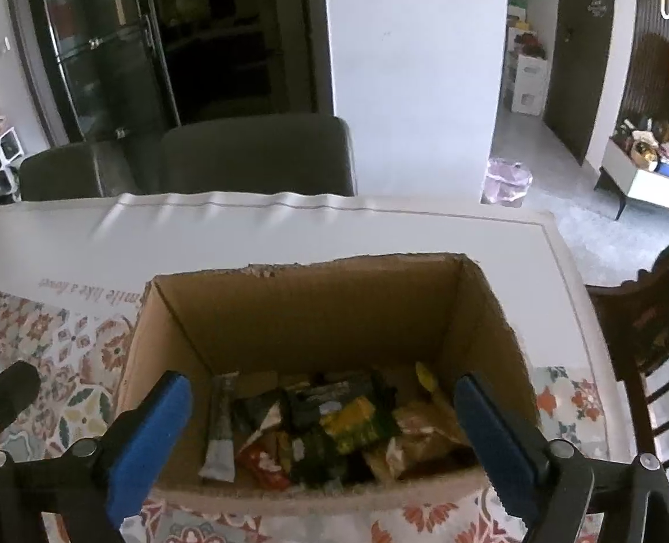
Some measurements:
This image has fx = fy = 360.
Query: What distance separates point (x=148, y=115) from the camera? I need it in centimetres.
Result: Approximately 137.7 cm.
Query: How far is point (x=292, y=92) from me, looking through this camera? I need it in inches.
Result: Close to 52.6 in.
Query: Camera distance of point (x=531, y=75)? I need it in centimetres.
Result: Close to 250.5 cm.
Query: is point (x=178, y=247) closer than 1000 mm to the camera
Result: yes
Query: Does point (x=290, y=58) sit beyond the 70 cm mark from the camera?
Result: yes
